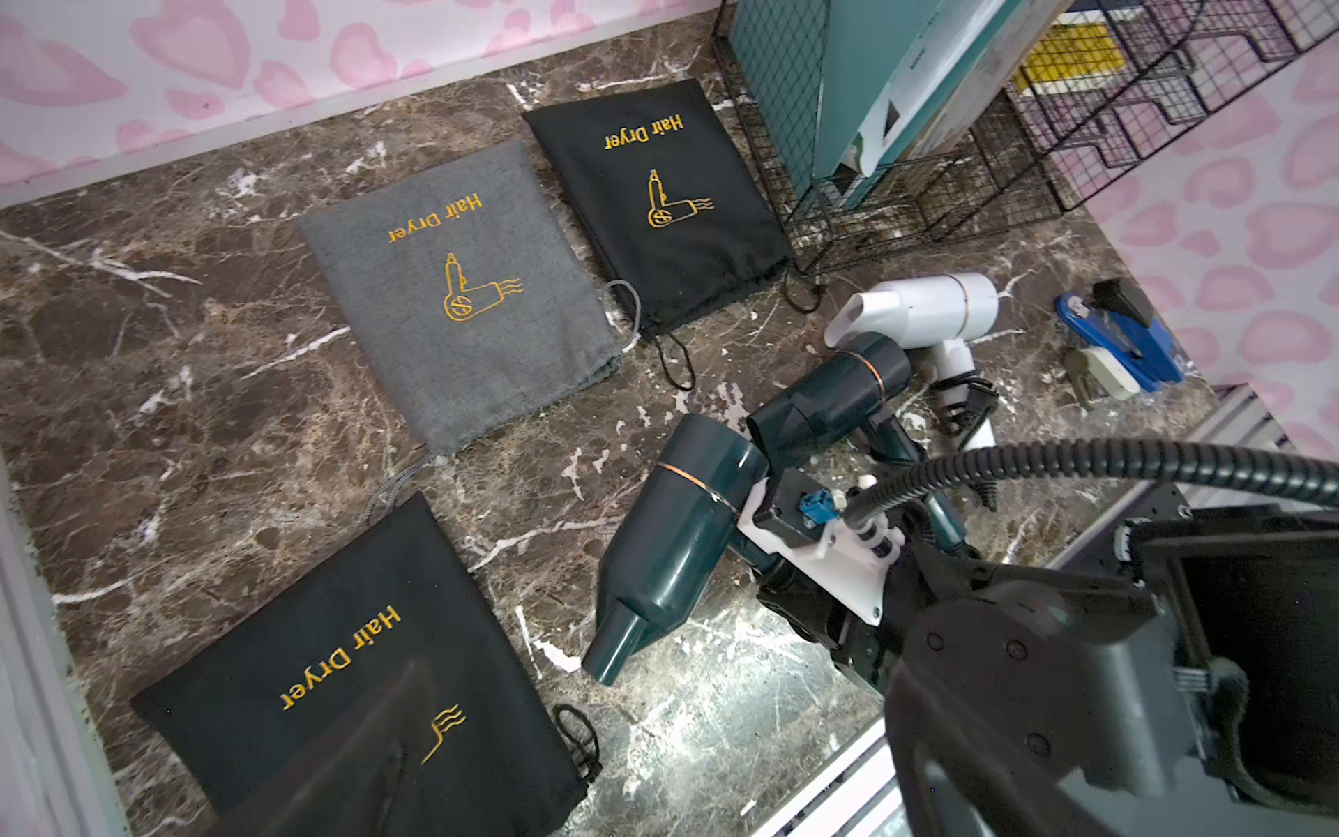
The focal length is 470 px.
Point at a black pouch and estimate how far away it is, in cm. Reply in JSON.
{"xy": [676, 216], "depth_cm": 48.8}
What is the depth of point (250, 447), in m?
0.372
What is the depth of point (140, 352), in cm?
37.2
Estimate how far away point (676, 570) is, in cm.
27.4
